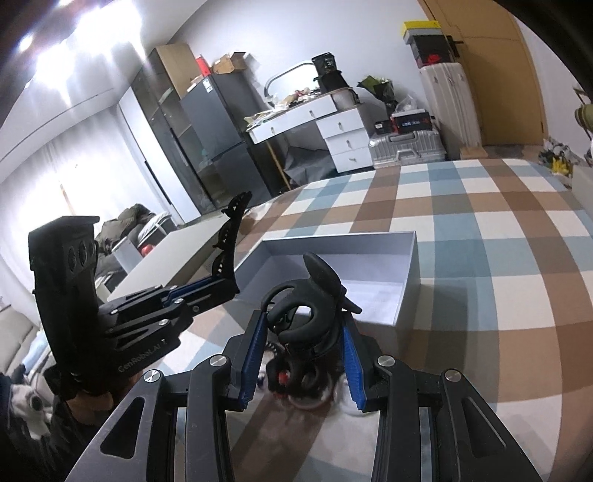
between the spot at pixel <401, 272> and the spot at pixel <435, 234> which is further from camera
Reply in plain English.
The spot at pixel <435, 234> is more distant.
I want to know how far the spot at pixel <480, 178> is from the camera. Reply in plain English.
Its depth is about 30.7 centimetres.
Depth comparison between the spot at pixel <304, 396> and the spot at pixel <179, 172>: which is farther? Reply in plain English.
Farther: the spot at pixel <179, 172>
Distance between the spot at pixel <179, 172> and the spot at pixel <480, 178> please
Reply in plain English.
Approximately 301.1 centimetres.
For this image, determine the depth of the spot at pixel <416, 275>. Reply in plain English.
17.8 centimetres.
Estimate the distance between the camera and the spot at pixel <299, 375>. Reply in plain English.
Roughly 15.6 centimetres.
